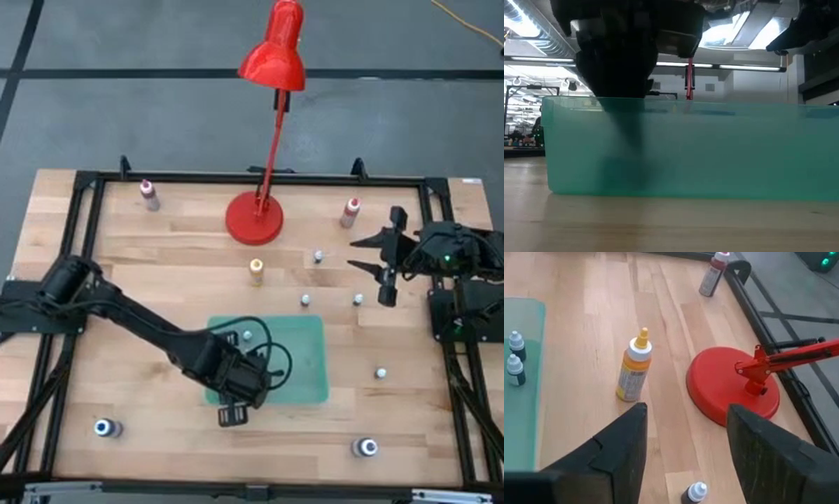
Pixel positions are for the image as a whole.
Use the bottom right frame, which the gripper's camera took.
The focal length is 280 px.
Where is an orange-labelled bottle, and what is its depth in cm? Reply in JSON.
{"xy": [633, 366], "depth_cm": 33.6}
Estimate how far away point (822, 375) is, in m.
2.027
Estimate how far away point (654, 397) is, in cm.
40.7
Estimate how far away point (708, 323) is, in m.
0.558
